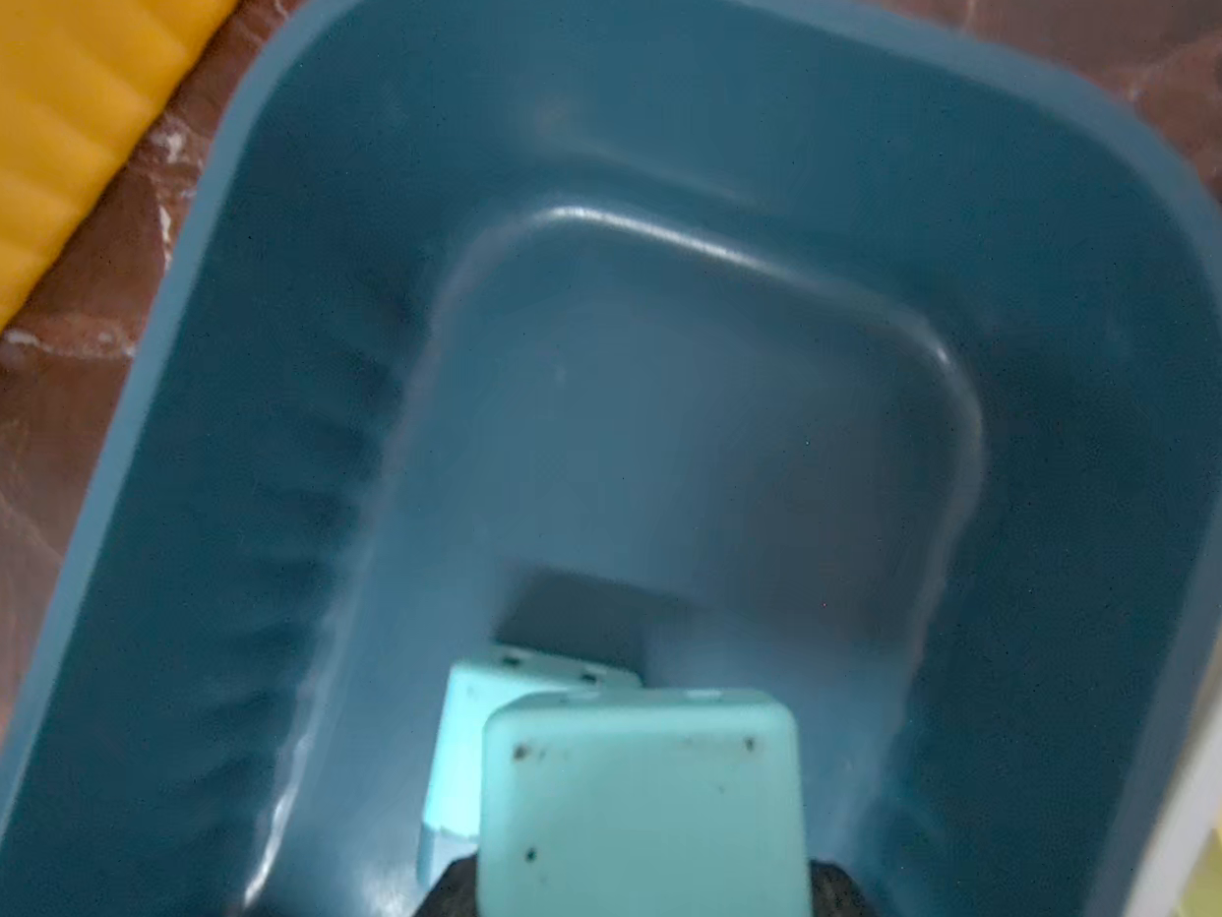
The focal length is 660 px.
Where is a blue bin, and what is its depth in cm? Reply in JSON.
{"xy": [158, 528], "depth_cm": 11.6}
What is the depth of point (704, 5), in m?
0.104
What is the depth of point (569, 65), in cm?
12.3
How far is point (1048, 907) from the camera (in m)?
0.097
